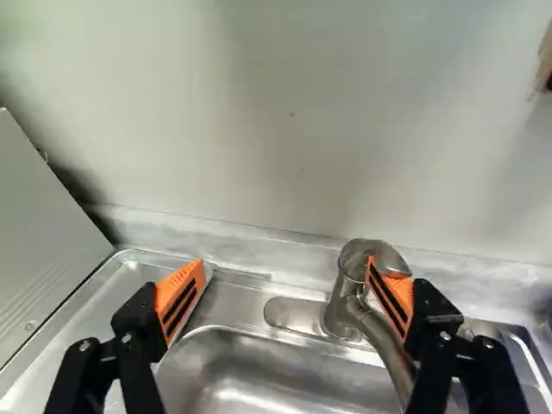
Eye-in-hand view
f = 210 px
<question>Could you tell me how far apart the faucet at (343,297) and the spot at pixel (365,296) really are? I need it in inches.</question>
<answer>1.2 inches</answer>
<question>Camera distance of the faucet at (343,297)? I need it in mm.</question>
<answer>252 millimetres</answer>
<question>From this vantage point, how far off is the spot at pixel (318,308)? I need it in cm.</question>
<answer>35.9 centimetres</answer>
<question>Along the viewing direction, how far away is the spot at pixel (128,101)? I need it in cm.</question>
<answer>28.3 centimetres</answer>
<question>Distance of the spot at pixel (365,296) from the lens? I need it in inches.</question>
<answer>9.0 inches</answer>
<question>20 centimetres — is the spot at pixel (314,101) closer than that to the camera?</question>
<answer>No</answer>
